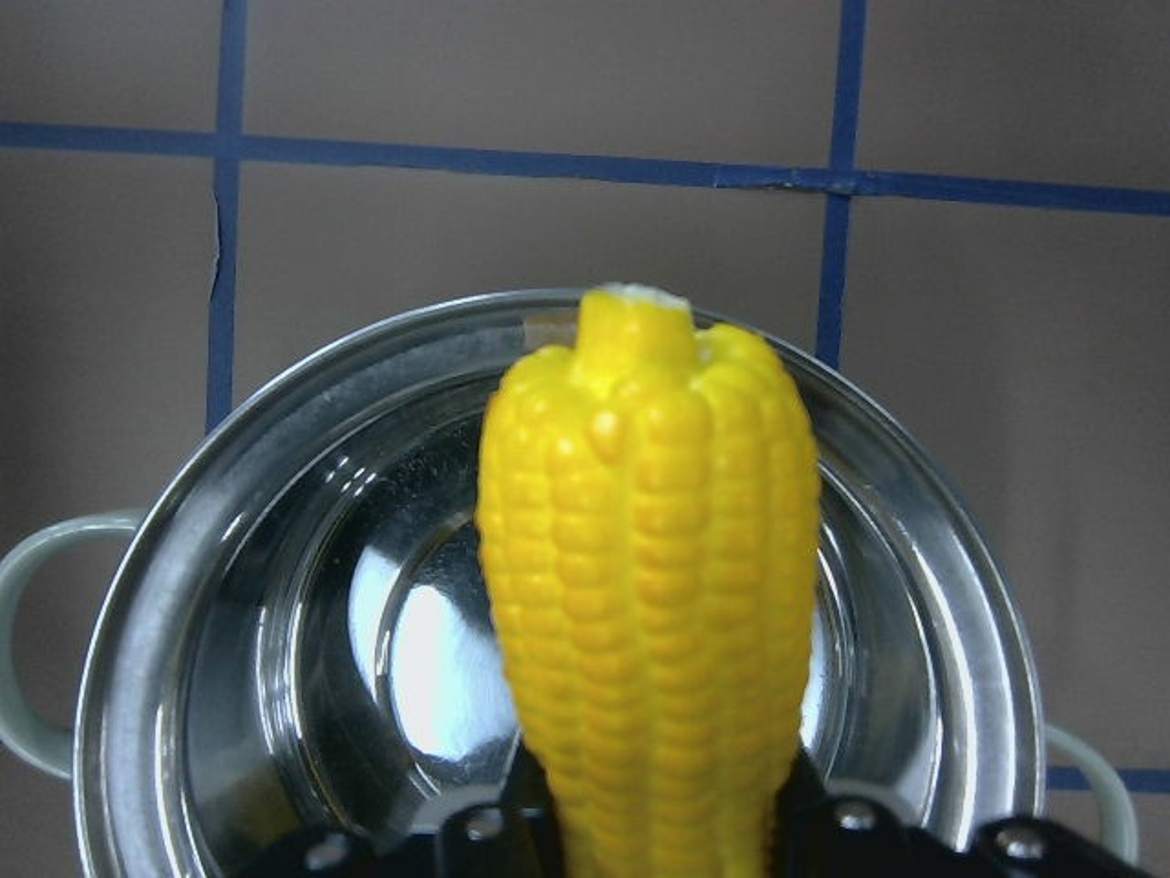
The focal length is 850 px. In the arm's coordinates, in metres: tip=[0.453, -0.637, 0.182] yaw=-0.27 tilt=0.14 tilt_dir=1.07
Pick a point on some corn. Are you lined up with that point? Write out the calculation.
Corn: at (648, 513)
Going straight down, the gripper lands at: (651, 747)
Gap right in the image ≈ -0.004 m
Gap up in the image ≈ 0.047 m
Image right, in the arm's axes = (cos(yaw), sin(yaw)) = (cos(-0.27), sin(-0.27)) = (0.964, -0.267)
Image up, in the arm's axes = (-sin(yaw), cos(yaw)) = (0.267, 0.964)
Move = gap right · image right + gap up · image up = -0.004 · (0.964, -0.267) + 0.047 · (0.267, 0.964) = (0.009, 0.046) m
Goal = tip + move = (0.453, -0.637) + (0.009, 0.046) = (0.462, -0.591) m
Length of the move = √(0.009² + 0.046²) = 0.047 m
Lined up (within 0.02 m)? 0.047 ≥ 0.02, so no
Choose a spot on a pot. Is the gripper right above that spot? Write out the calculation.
Pot: at (295, 659)
Going straight down, the gripper lands at: (651, 747)
Gap right in the image ≈ -0.106 m
Gap up in the image ≈ -0.008 m (measured parallel to the ground, though from here the point appears above the landing spot)
Image right, in the arm's axes = (cos(yaw), sin(yaw)) = (cos(-0.27), sin(-0.27)) = (0.964, -0.267)
Image up, in the arm's axes = (-sin(yaw), cos(yaw)) = (0.267, 0.964)
Move = gap right · image right + gap up · image up = -0.106 · (0.964, -0.267) + (-0.008) · (0.267, 0.964) = (-0.104, 0.021) m
Goal = tip + move = (0.453, -0.637) + (-0.104, 0.021) = (0.349, -0.616) m
Length of the move = √((-0.104)² + 0.021²) = 0.106 m
Lined up (within 0.02 m)? 0.106 ≥ 0.02, so no
